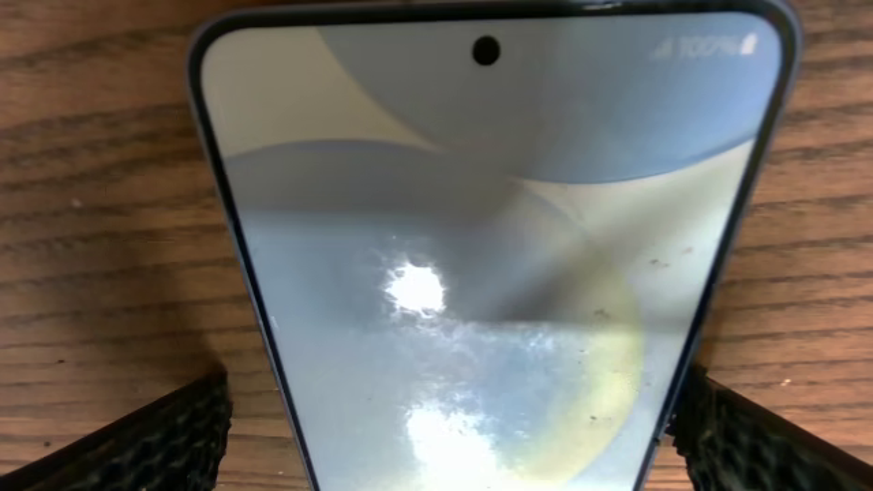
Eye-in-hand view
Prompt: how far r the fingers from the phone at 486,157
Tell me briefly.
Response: The gap between the jaw tips and the phone at 486,157 is about 2.3 inches.

